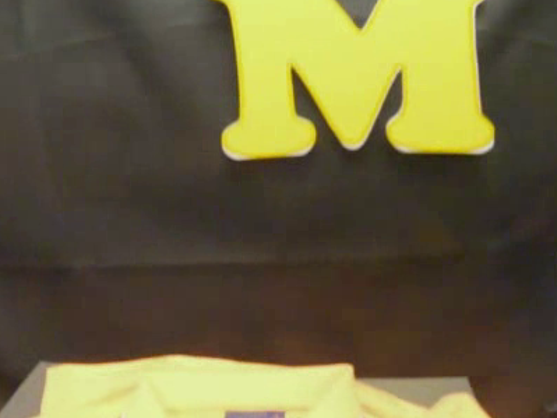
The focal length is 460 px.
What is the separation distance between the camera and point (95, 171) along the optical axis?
0.630 m

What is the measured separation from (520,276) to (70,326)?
2.610 feet

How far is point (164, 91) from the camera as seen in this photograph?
1.946 feet

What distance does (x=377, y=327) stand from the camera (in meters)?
0.738

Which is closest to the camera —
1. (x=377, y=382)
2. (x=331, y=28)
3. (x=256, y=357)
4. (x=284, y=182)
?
(x=377, y=382)

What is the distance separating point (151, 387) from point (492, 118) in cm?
59.2

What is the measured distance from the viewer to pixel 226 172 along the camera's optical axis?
63.4 centimetres

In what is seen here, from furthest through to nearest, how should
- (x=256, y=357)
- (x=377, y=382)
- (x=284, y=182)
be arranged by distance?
(x=256, y=357) > (x=284, y=182) > (x=377, y=382)

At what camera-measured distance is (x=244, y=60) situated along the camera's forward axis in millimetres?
570

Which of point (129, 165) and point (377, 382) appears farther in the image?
point (129, 165)

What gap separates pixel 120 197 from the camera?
64.5 cm

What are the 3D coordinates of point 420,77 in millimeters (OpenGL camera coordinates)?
(188, 208, -570)

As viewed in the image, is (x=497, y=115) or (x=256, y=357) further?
(x=256, y=357)

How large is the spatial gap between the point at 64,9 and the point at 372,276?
65.0 cm

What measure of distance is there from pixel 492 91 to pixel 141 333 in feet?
2.331

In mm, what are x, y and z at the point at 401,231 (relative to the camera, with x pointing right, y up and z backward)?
(184, -32, -672)

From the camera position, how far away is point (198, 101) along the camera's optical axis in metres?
0.598

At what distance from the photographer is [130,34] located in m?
0.563

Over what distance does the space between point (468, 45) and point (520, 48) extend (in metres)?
0.098

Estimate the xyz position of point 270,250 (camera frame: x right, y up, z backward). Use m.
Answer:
(-0.012, -0.071, -0.679)

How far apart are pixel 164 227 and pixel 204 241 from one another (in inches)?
2.55

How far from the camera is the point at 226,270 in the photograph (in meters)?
0.687

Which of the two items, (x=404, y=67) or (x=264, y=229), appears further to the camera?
(x=264, y=229)
